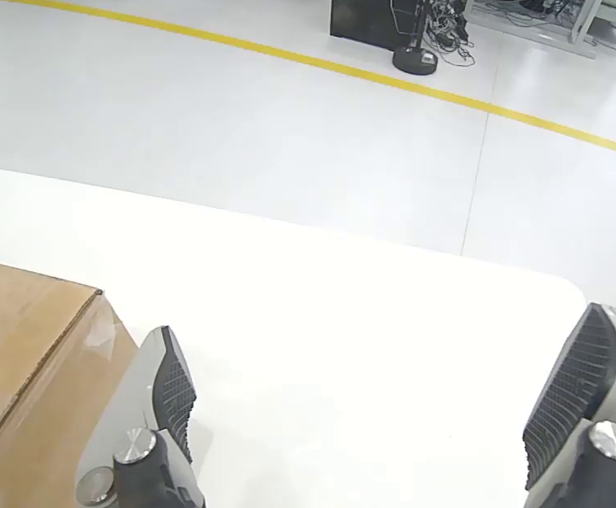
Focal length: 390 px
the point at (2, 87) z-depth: 1.86 meters.
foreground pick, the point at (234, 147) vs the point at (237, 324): The point at (237, 324).
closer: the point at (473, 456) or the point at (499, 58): The point at (473, 456).
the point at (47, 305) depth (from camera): 0.21 meters.
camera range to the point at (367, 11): 2.27 meters.
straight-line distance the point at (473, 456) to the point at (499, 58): 2.67 meters.
